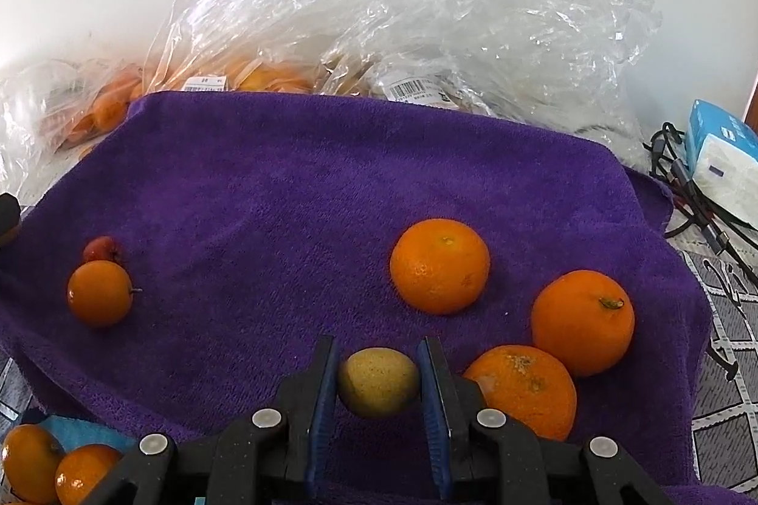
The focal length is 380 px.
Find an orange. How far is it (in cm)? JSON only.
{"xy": [440, 259], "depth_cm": 13.9}
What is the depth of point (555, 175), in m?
0.201
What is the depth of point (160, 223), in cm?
18.9
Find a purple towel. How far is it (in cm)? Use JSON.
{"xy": [258, 215], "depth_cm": 19.3}
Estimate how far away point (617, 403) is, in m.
0.115
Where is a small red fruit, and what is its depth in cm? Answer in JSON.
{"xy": [103, 248], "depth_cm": 15.0}
